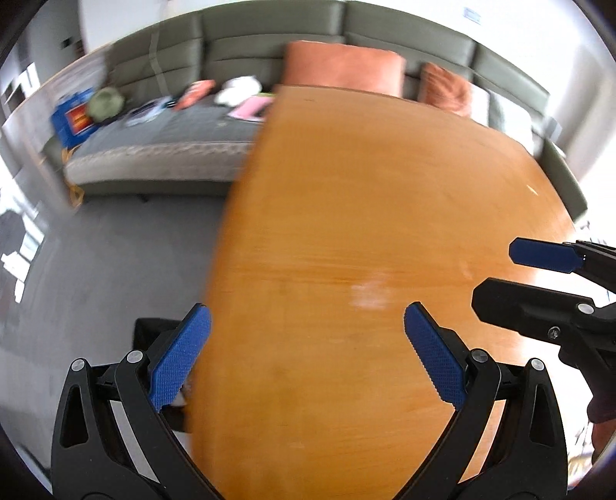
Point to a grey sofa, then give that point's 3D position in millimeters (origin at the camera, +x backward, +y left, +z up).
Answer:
(162,131), at (-795, 635, 496)

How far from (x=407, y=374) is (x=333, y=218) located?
0.568ft

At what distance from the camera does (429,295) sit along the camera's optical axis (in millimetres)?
212

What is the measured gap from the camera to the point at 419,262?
233 millimetres

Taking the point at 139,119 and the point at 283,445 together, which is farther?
the point at 139,119

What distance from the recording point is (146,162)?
2.509 feet

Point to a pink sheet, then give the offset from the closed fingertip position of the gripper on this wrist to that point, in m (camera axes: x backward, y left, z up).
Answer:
(252, 108), offset (-0.713, 0.234, 0.604)

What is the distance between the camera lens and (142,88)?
0.92 m

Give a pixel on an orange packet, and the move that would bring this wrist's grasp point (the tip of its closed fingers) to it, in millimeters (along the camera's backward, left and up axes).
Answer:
[195,94], offset (-779, 571, 790)

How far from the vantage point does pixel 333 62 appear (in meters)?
0.83

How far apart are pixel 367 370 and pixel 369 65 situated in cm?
114.9

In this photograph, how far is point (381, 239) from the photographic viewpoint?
0.24m

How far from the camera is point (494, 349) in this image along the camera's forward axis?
18.1cm

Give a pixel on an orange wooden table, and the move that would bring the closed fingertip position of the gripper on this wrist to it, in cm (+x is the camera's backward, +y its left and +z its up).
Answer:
(366, 200), offset (-14.2, -6.7, 8.9)

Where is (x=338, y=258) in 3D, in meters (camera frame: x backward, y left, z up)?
(-0.228, -0.028, -0.012)

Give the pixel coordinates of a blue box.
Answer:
(73, 117)

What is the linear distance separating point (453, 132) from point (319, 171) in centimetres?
36.0

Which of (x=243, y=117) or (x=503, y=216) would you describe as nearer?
(x=503, y=216)

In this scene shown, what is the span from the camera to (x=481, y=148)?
39.5 cm

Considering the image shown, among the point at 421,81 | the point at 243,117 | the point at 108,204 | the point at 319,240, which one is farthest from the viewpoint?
the point at 108,204

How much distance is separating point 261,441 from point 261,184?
0.27 m

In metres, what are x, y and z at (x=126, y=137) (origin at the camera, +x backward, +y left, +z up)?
(-0.786, 0.862, 0.515)
